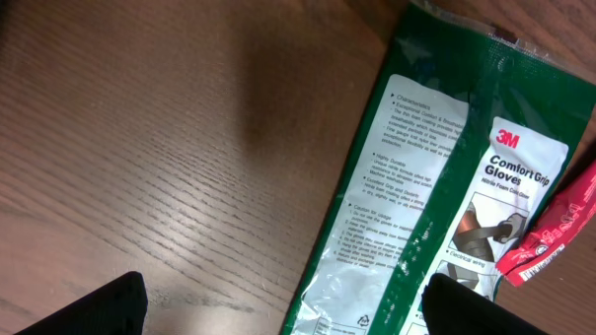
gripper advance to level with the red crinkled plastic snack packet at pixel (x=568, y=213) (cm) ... 10.1
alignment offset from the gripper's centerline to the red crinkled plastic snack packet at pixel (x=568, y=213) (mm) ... 182 right, 37 down
